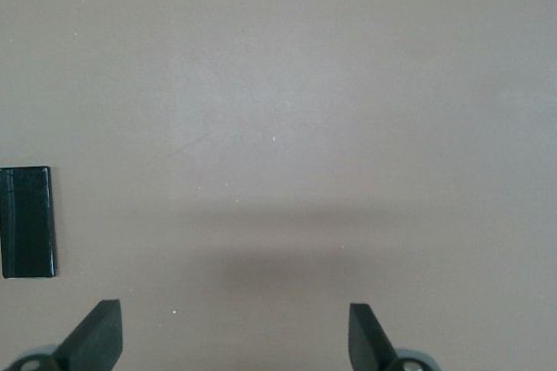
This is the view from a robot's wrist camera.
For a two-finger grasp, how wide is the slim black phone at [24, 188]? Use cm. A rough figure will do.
Around 8 centimetres, I'd say.
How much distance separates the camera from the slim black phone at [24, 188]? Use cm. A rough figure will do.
54 centimetres, roughly.
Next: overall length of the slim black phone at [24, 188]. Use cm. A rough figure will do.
Around 16 centimetres, longest side.
